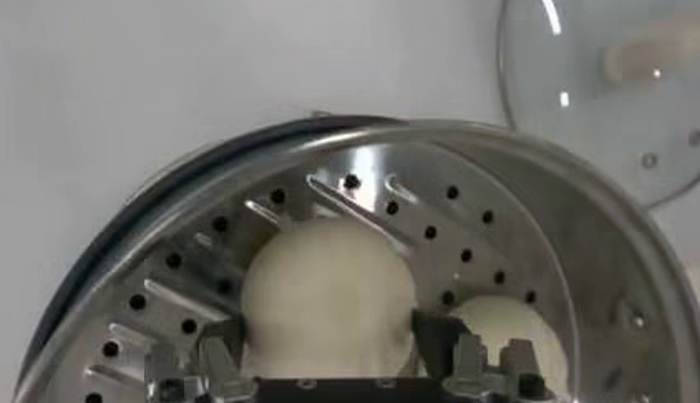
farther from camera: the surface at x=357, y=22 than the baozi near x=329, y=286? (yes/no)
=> yes
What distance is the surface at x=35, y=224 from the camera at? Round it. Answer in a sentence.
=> The distance between the lens and the surface at x=35, y=224 is 34 cm.
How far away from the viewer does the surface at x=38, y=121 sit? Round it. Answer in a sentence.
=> From the viewpoint of this photo, the surface at x=38, y=121 is 33 cm away.
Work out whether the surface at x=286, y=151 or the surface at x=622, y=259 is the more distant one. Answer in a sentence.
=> Ranking the surface at x=286, y=151 and the surface at x=622, y=259 by depth, the farther comes out as the surface at x=622, y=259.
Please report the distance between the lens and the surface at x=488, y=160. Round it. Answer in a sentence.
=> The camera sees the surface at x=488, y=160 at a depth of 27 cm.
